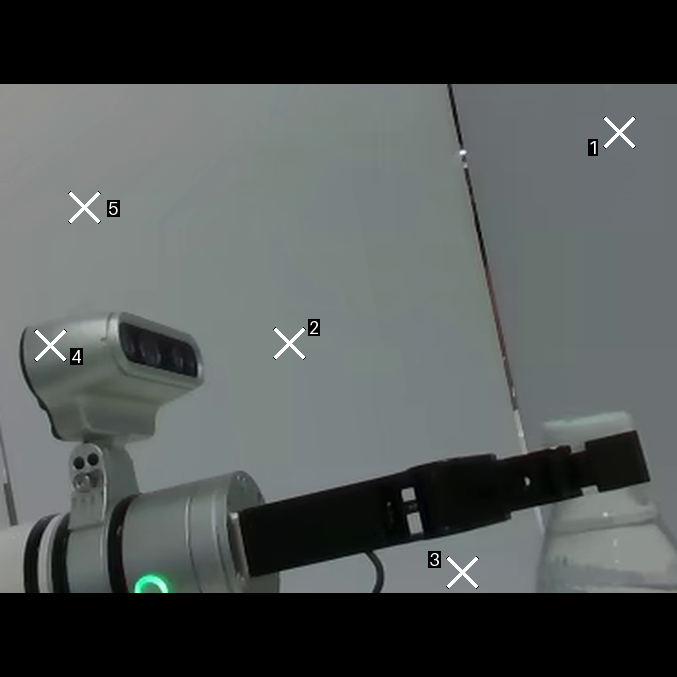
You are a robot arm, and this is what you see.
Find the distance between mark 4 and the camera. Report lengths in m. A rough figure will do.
0.41 m
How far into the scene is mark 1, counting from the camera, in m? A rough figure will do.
0.74 m
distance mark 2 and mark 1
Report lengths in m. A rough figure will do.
0.29 m
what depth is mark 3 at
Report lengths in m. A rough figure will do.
0.88 m
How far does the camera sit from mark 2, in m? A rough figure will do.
0.85 m
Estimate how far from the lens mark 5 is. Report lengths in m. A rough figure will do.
0.81 m
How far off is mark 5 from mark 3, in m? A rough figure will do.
0.41 m
